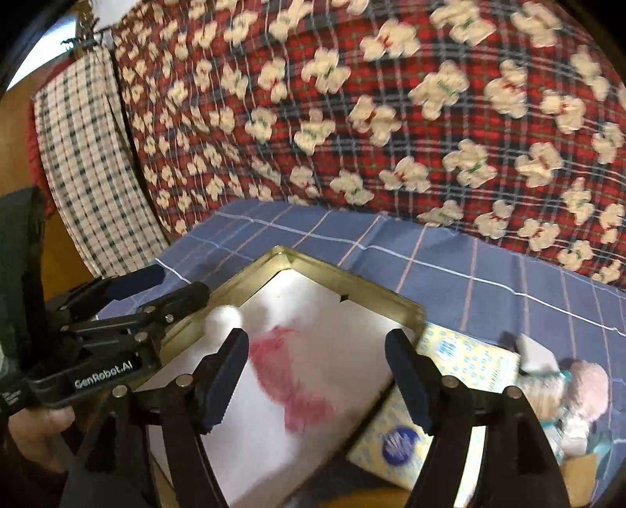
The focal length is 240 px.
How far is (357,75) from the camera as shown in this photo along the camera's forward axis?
0.239 m

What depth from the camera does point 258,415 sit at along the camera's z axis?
0.602 feet

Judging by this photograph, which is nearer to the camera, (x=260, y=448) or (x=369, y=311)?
(x=260, y=448)

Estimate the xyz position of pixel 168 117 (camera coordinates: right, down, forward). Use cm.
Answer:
(-44.0, -45.4, 51.3)

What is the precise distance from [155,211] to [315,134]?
0.761 m

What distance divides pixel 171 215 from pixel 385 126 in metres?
0.800

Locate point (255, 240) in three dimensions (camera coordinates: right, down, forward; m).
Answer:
(-0.106, -0.050, 0.410)

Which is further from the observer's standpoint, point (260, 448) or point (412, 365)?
point (260, 448)

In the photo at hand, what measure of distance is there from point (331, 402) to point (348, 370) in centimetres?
3.4

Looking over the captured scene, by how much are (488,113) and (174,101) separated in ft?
2.063

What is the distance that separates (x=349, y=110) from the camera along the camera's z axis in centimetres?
28.5

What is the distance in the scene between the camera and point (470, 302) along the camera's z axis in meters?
0.247

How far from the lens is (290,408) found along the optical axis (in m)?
0.187

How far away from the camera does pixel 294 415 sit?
181 millimetres

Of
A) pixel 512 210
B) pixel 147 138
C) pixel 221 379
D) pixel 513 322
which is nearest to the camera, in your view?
pixel 221 379

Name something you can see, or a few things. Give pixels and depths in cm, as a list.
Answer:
- gold-rimmed tin [352,291]: 25.7 cm

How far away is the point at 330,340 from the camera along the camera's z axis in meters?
0.236

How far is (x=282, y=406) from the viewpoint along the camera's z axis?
18.9cm
